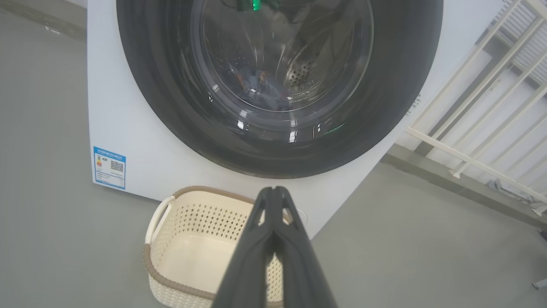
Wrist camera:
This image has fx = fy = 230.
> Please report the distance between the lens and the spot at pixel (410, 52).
36.3 centimeters
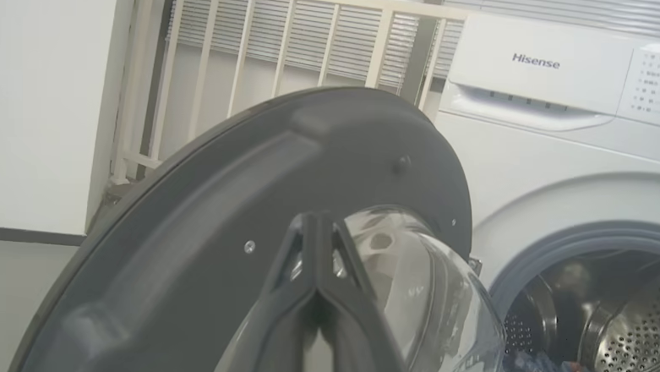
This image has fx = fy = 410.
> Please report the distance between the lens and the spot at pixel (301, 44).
175.8 centimeters
